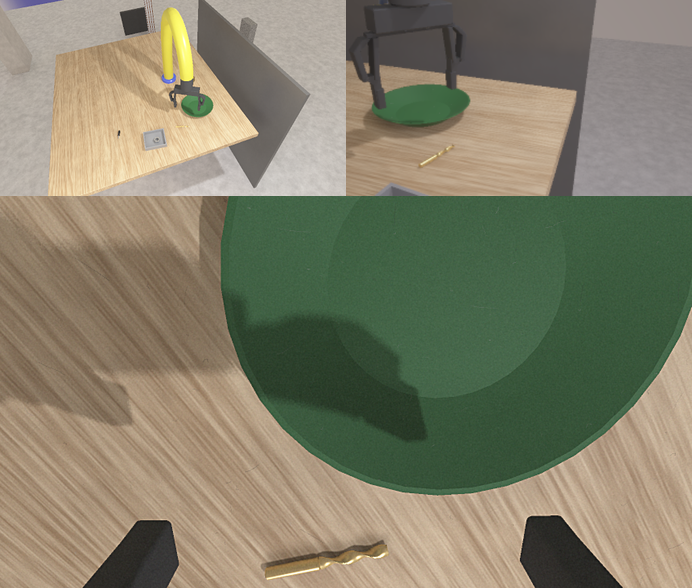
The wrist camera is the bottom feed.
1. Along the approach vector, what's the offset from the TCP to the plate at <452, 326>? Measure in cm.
6.8
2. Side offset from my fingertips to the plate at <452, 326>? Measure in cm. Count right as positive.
+4.5
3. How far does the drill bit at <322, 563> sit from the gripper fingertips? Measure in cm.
9.8
